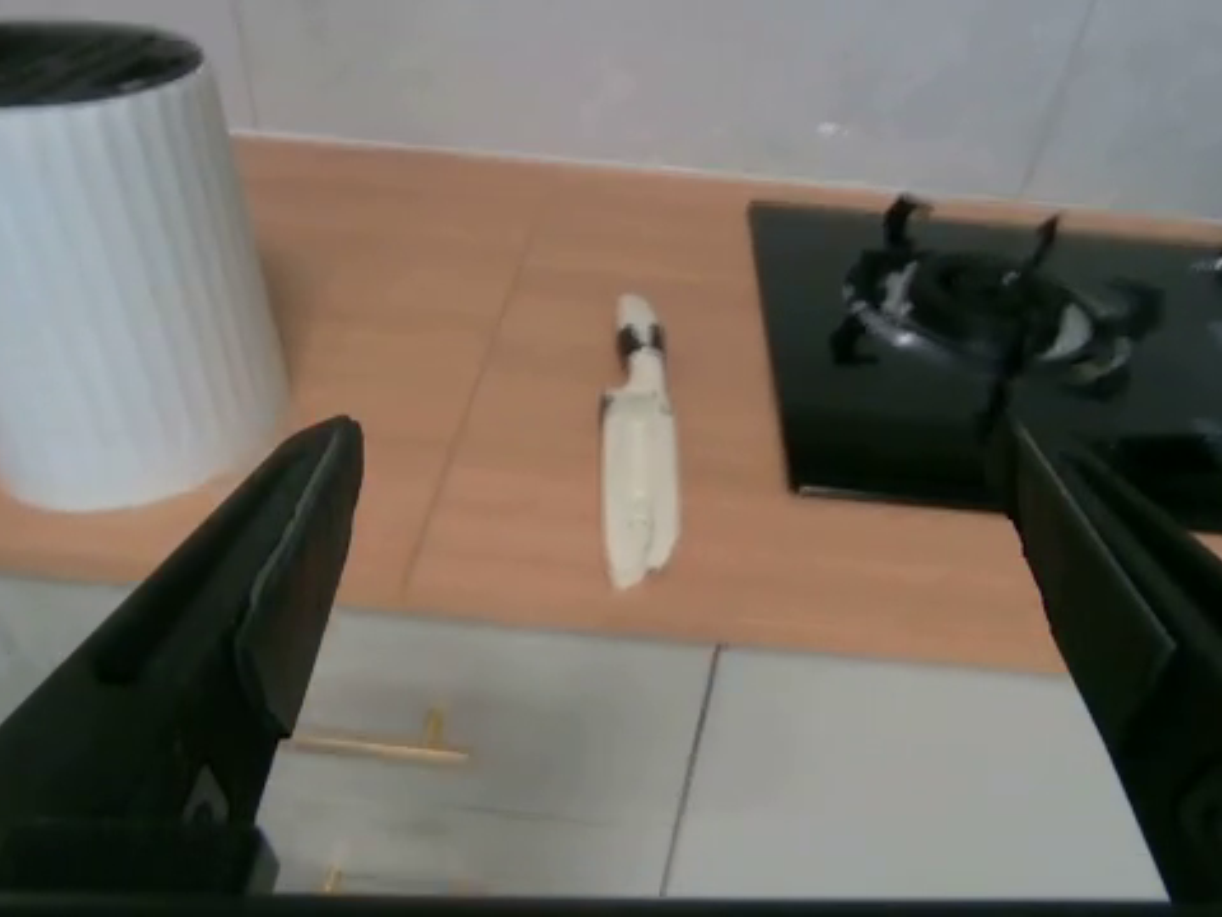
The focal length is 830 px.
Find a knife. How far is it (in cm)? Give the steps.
Location: (635, 408)
Endpoints: (602, 443), (673, 439)
Span in the image = sqrt((673 - 602)^2 + (443 - 439)^2) = 71 px
Actual span ≈ 4.2 cm
Depth = focal length * actual span / span in the image = 830 * 4.2 / 71 = 49.1 cm
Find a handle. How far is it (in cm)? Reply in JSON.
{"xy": [324, 742], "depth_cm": 49.2}
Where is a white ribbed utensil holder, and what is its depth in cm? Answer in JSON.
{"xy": [57, 194], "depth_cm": 33.0}
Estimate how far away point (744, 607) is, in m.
0.411
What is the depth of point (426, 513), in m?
0.445
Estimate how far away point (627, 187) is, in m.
0.836
